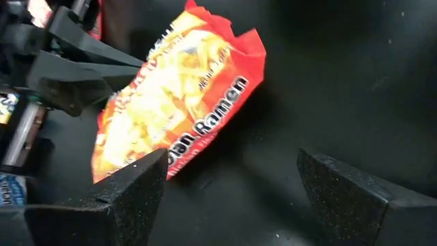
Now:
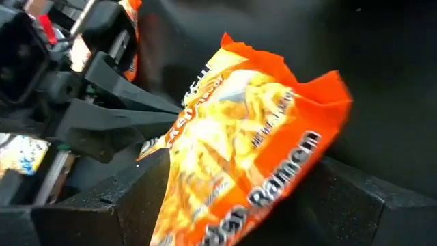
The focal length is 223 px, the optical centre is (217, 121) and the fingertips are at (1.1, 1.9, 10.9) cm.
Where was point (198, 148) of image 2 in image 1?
[157, 91]
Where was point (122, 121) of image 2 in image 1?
[90, 73]
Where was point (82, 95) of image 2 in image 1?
[48, 49]
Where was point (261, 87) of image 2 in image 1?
[210, 42]
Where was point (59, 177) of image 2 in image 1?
[31, 127]
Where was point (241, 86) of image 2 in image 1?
[196, 42]
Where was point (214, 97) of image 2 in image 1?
[174, 51]
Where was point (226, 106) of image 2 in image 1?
[182, 58]
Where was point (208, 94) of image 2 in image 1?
[169, 49]
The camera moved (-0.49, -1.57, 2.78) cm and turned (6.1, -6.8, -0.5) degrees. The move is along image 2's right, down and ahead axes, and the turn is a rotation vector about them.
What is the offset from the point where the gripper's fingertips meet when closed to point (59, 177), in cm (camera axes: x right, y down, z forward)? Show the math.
Same point in image 1: (31, 127)
Lens distortion: small
With the camera's turn undone = (31, 127) rotated by (-6.1, 6.8, 0.5) degrees = (71, 148)
Shift in y = 148 − 177 = -29 px
Pixels from centre = 148 − 121 = 27 px
Depth = (focal length × move down − pixels from centre × move ahead) ÷ shift = (223 × (-1.57) − 27 × 2.78) ÷ (-29) = (-350.11 − 75.06) ÷ (-29) = -425.17 ÷ (-29) = 14.7 cm
Right of the camera ≈ -10.6 cm
Down from the camera ≈ 3.7 cm
From the fingertips = (right, down, depth) − fingertips = (-10.6, 3.7, 14.7) − (1.1, 1.9, 10.9) = (-11.7, 1.8, 3.8) cm
Between the fingers? no
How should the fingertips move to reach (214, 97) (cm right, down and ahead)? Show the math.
Same point in image 1: (174, 51)
Lens distortion: small
With the camera's turn undone = (174, 51) rotated by (-6.1, 6.8, 0.5) degrees = (202, 77)
Shift in y = 77 − 97 = -20 px
Pixels from centre = 77 − 121 = -44 px
Depth = (focal length × move down − pixels from centre × move ahead) ÷ shift = (223 × (-1.57) − (-44) × 2.78) ÷ (-20) = (-350.11 − (-122.32)) ÷ (-20) = -227.79 ÷ (-20) = 11.4 cm
Right of the camera = (x − centre x) × depth ÷ focal length = (214 − 217) × 11.4 ÷ 223 = -0.2 cm
Down from the camera = (y − centre y) × depth ÷ focal length = (97 − 121) × 11.4 ÷ 223 = -1.2 cm
From the fingertips = (right, down, depth) − fingertips = (-0.2, -1.2, 11.4) − (1.1, 1.9, 10.9) = (-1.3, -3.1, 0.5) cm
Between the fingers? no
